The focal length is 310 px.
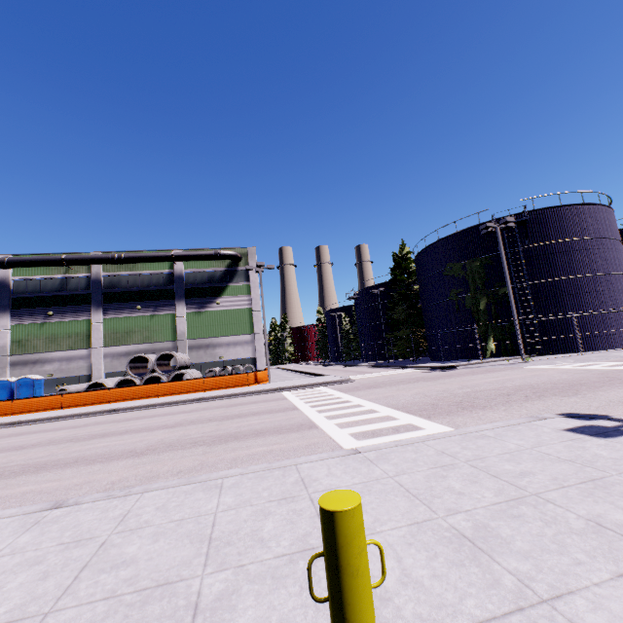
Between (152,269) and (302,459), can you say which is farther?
(152,269)

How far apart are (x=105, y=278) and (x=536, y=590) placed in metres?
38.6

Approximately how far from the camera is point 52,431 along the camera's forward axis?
46.8ft

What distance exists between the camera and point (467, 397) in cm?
1164

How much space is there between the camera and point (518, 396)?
10820 millimetres

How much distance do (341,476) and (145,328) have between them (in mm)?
32907

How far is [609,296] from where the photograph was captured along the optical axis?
83.0ft

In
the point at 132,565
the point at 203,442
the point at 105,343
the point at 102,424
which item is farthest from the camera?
the point at 105,343

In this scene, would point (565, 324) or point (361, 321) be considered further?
point (361, 321)

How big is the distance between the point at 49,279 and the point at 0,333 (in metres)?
6.41

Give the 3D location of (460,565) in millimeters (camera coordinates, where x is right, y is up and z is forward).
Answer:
(1284, -2180, 2678)

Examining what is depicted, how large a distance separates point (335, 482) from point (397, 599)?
2327 millimetres

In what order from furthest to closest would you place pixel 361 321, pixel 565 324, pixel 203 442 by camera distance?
pixel 361 321
pixel 565 324
pixel 203 442

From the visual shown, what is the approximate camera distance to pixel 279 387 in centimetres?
2102

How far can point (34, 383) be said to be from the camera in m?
28.1

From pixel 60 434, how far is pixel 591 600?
55.9ft

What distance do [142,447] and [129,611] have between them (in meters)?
7.85

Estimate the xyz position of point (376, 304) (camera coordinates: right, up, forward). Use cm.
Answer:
(1044, 118, 5022)

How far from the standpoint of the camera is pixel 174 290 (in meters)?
33.6

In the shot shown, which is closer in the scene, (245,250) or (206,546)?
(206,546)

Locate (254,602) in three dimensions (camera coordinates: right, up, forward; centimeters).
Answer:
(-46, -234, 251)

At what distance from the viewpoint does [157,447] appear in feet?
30.0

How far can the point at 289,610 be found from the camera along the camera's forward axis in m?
2.39
